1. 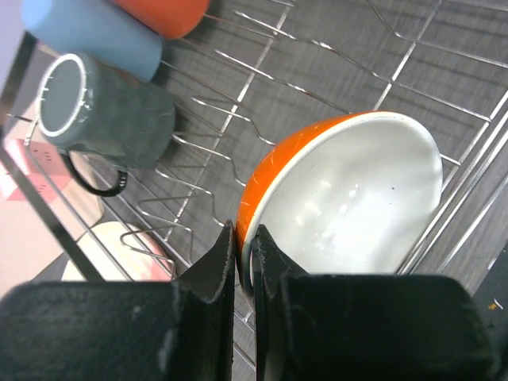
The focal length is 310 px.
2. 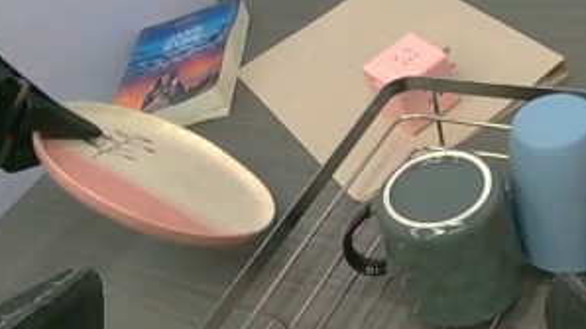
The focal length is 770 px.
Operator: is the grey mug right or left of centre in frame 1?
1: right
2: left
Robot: 2: left
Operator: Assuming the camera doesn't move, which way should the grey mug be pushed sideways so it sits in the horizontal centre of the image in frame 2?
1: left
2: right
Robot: 1: left
